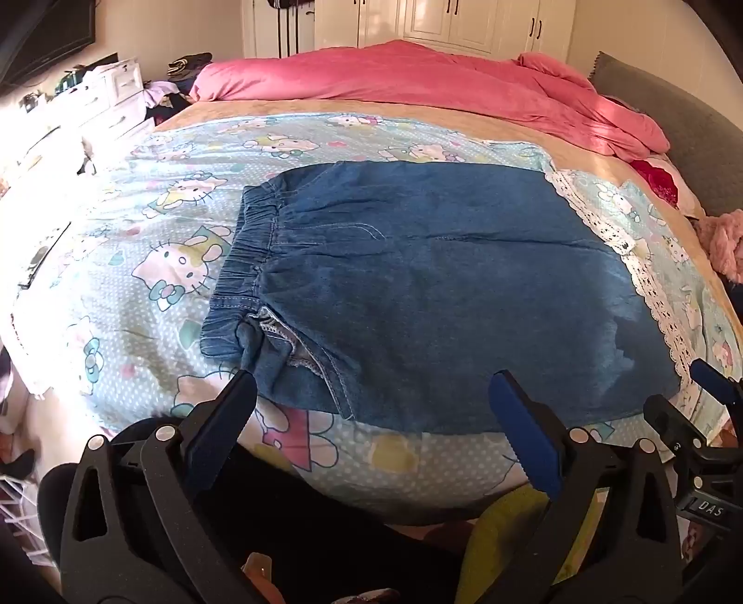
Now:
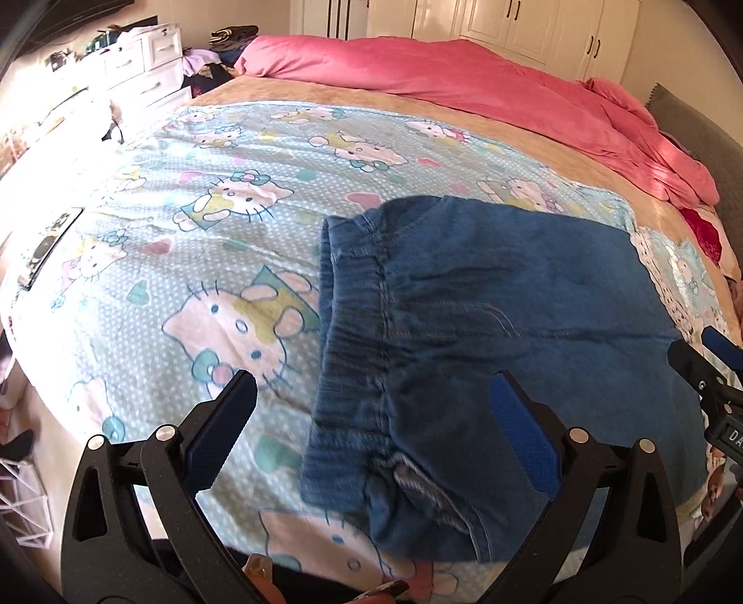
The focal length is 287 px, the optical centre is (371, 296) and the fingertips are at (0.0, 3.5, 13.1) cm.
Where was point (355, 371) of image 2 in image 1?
[244, 264]
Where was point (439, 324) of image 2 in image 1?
[313, 236]
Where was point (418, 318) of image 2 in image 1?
[295, 233]
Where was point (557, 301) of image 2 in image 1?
[436, 218]
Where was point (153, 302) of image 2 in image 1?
[127, 261]
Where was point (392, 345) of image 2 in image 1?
[274, 251]
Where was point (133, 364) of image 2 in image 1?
[110, 300]
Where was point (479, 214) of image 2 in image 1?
[367, 169]
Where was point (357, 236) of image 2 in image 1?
[263, 195]
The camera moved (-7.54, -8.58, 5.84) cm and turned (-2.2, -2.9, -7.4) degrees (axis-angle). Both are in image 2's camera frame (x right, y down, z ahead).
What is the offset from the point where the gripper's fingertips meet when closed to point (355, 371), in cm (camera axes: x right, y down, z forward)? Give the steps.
Match in image 1: (244, 264)
Lens distortion: small
Corrected for the turn = (244, 264) rotated by (2.2, 2.9, 7.4) degrees = (266, 239)
Parallax in y = 239 - 371 = -132 px
Pixels from centre = 239 - 296 = -57 px
Depth = (focal length · move down - pixels from centre · move ahead) / parallax = (287 · (-8.58) - (-57) · 5.84) / (-132) = (-2462.46 - (-332.88)) / (-132) = -2129.58 / (-132) = 16.1 cm
Right of the camera = (x - centre x) · depth / focal length = (355 - 371) · 16.1 / 287 = -0.9 cm
Down from the camera = (y - centre y) · depth / focal length = (371 - 296) · 16.1 / 287 = 4.2 cm
Offset = (right, down, depth) - fingertips = (-0.9, 4.2, 16.1) - (0.0, 3.5, 13.1) = (-0.9, 0.7, 3.0) cm
Between the fingers? no
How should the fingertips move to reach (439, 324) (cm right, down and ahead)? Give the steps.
Match in image 1: (313, 236)
Lens distortion: small
Corrected for the turn = (313, 236) rotated by (2.2, 2.9, 7.4) degrees = (336, 219)
Parallax in y = 219 - 324 = -105 px
Pixels from centre = 219 - 296 = -77 px
Depth = (focal length · move down - pixels from centre · move ahead) / parallax = (287 · (-8.58) - (-77) · 5.84) / (-105) = (-2462.46 - (-449.68)) / (-105) = -2012.78 / (-105) = 19.2 cm
Right of the camera = (x - centre x) · depth / focal length = (439 - 371) · 19.2 / 287 = 4.5 cm
Down from the camera = (y - centre y) · depth / focal length = (324 - 296) · 19.2 / 287 = 1.9 cm
Offset = (right, down, depth) - fingertips = (4.5, 1.9, 19.2) - (0.0, 3.5, 13.1) = (4.5, -1.6, 6.1) cm
Between the fingers? no
